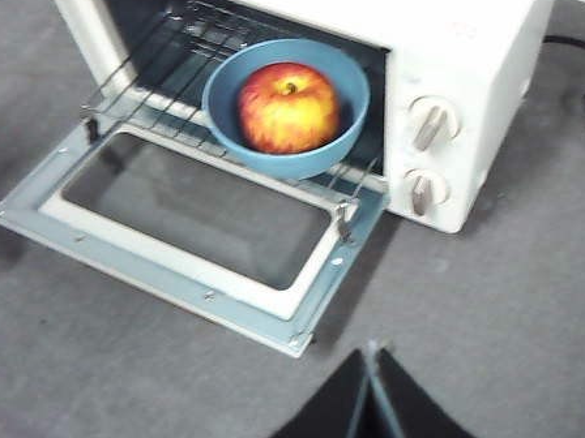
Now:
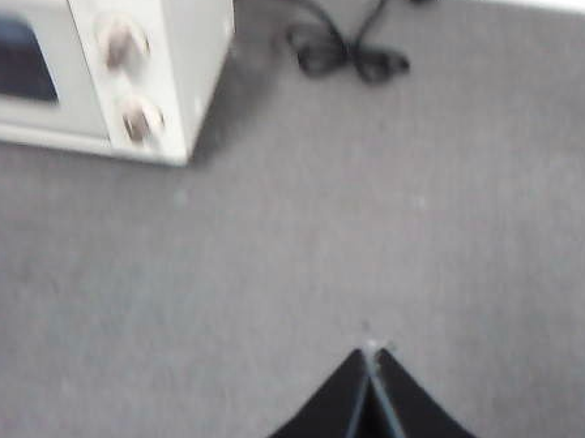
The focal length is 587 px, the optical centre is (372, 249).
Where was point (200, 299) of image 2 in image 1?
[444, 390]
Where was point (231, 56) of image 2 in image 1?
[520, 113]
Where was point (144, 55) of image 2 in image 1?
[453, 138]
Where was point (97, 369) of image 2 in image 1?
out of view
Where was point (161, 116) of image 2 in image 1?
[447, 193]
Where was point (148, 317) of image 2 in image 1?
hidden
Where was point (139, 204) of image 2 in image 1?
[400, 266]
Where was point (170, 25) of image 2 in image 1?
[490, 113]
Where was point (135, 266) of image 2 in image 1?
[386, 336]
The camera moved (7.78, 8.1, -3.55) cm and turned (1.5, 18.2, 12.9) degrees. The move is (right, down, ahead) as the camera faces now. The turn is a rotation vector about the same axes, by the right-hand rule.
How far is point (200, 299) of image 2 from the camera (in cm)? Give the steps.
Same point in image 1: (444, 390)
Lens distortion: small
Corrected for the turn = (444, 390) rotated by (-1.5, -18.2, -12.9) degrees = (289, 408)
Parallax in y = 408 − 299 = 109 px
Pixels from centre = 408 − 249 = 159 px
Depth = (focal length × move down − pixels from centre × move ahead) ÷ parallax = (587 × 8.1 − 159 × (-3.55)) ÷ 109 = (4754.7 − (-564.45)) ÷ 109 = 5319.15 ÷ 109 = 48.8 cm
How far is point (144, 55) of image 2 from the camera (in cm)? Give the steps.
Same point in image 1: (453, 138)
Lens distortion: small
Corrected for the turn = (453, 138) rotated by (-1.5, -18.2, -12.9) degrees = (241, 158)
Parallax in y = 158 − 55 = 103 px
Pixels from centre = 158 − 249 = -91 px
Depth = (focal length × move down − pixels from centre × move ahead) ÷ parallax = (587 × 8.1 − (-91) × (-3.55)) ÷ 103 = (4754.7 − 323.05) ÷ 103 = 4431.65 ÷ 103 = 43.0 cm
